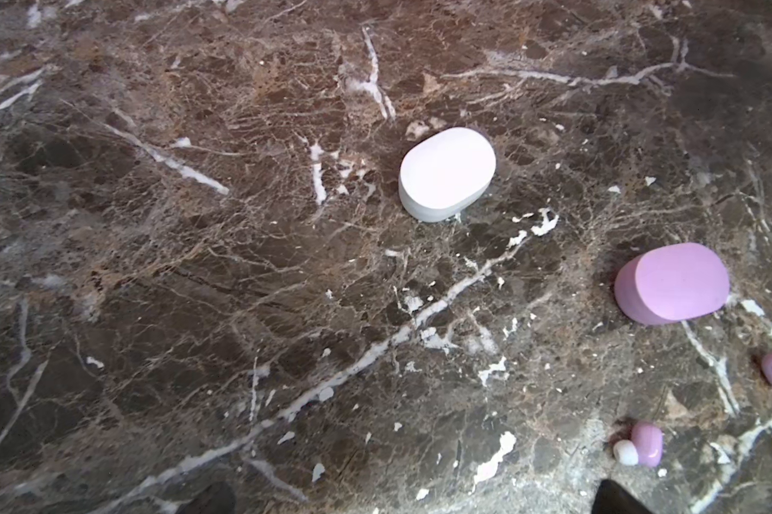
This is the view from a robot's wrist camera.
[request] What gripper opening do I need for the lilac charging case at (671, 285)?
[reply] 40 mm.
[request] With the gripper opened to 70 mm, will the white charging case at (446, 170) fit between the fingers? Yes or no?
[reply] Yes.
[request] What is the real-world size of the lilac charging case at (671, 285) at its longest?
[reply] 63 mm.
